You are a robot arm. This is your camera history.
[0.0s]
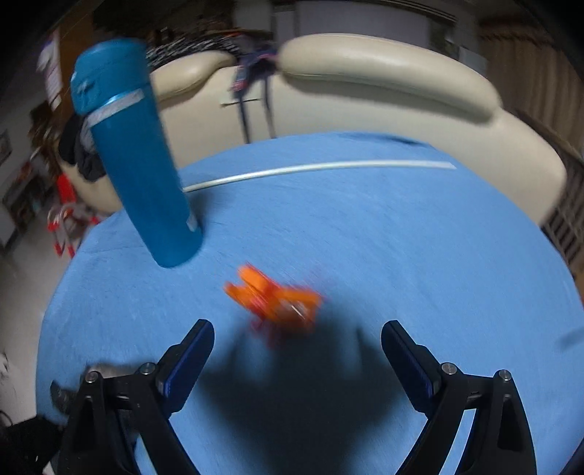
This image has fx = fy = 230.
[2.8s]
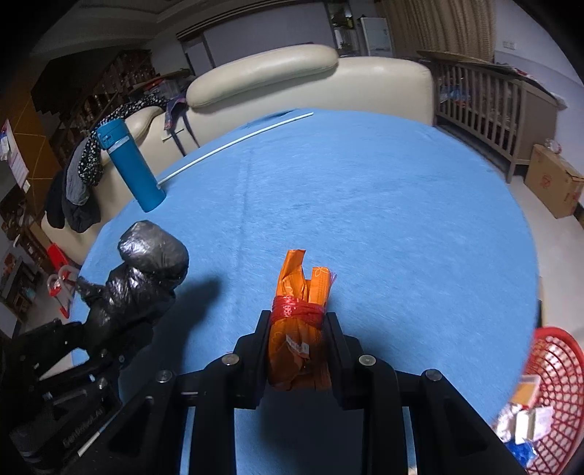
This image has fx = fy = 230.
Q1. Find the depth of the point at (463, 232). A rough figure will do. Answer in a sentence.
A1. The z-distance from the camera to the point at (463, 232) is 0.19 meters.

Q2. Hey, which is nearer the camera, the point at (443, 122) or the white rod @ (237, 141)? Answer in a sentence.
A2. Of the point at (443, 122) and the white rod @ (237, 141), the shallower in depth is the white rod @ (237, 141).

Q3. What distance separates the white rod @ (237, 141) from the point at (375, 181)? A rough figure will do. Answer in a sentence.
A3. The distance of the white rod @ (237, 141) from the point at (375, 181) is about 0.44 meters.

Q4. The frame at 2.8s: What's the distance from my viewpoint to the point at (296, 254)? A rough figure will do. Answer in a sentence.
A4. The point at (296, 254) appears at a camera distance of 0.12 meters.

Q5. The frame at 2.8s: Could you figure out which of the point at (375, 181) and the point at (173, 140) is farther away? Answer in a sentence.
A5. Of the point at (375, 181) and the point at (173, 140), the one sitting further away is the point at (173, 140).

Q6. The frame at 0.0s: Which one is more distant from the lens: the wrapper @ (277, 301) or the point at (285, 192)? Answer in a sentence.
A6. For the wrapper @ (277, 301) versus the point at (285, 192), the deeper object is the point at (285, 192).

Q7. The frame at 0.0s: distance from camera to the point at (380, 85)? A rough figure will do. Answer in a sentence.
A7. The point at (380, 85) sits 0.32 meters from the camera.

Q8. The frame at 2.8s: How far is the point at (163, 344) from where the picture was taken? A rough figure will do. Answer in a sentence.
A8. The point at (163, 344) lies at roughly 0.18 meters from the camera.

